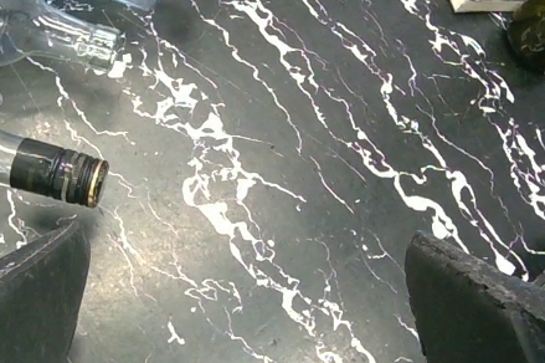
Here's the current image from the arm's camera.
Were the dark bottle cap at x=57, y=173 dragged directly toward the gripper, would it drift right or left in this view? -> right
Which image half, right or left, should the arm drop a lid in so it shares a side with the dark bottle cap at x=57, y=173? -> left
